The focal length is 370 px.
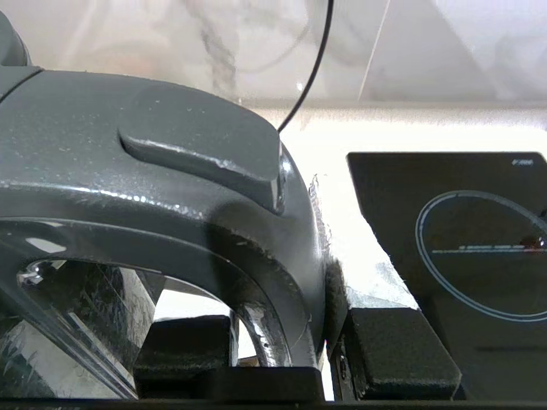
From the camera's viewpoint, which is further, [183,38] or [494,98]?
[494,98]

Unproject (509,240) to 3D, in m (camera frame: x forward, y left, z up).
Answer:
(0.506, -0.306, -0.046)

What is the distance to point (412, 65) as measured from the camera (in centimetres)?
55.1

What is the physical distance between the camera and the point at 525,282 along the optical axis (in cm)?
47.0

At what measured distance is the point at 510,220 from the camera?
1.729ft

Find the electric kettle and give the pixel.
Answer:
(115, 171)

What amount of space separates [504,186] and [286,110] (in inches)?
13.33

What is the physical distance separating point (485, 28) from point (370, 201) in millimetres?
274

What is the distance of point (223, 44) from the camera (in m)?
0.49

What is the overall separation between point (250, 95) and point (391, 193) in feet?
0.82

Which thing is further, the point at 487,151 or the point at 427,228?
the point at 487,151

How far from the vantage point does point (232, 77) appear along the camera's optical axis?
1.752 ft

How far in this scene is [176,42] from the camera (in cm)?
48.1

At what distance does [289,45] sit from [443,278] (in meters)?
0.36

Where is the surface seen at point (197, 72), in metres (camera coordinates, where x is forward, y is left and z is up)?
(0.519, 0.109, 0.189)

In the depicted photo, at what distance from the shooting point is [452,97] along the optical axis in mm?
605

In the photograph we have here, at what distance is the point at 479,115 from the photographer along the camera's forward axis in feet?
2.07
